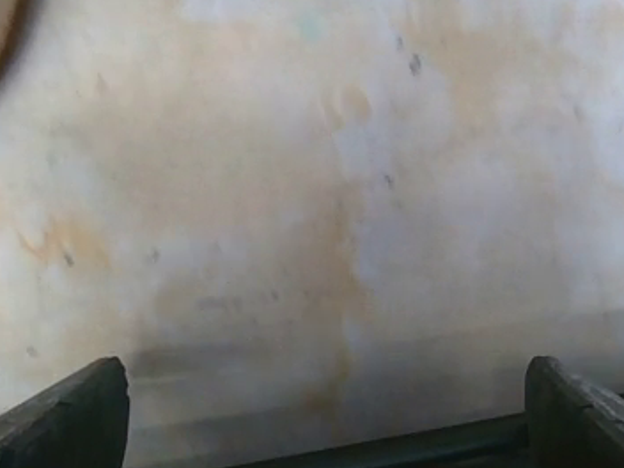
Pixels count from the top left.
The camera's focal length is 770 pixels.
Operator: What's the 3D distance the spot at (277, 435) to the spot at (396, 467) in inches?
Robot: 1.1 inches
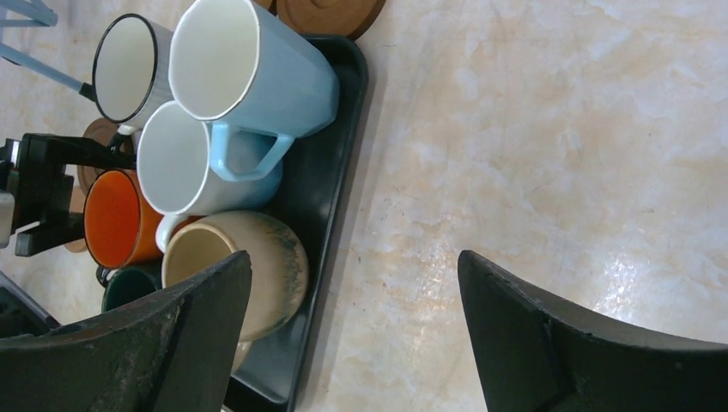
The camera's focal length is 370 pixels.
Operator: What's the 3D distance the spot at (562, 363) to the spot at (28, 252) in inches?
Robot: 15.9 inches
